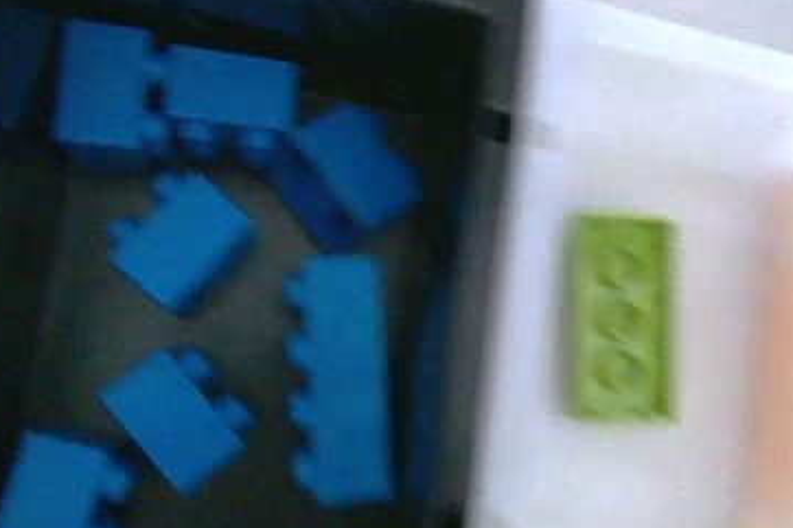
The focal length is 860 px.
Jaw opening for the blue brick at pixel (x=185, y=428) (centimetres)? Round it.
2
Estimate the physical length of the blue brick at pixel (x=185, y=428) from the picture. (in centimetres) Round it.
3
How far away does the blue brick at pixel (x=185, y=428) sit from the point where this was shot (centimetres)? Round it.
21
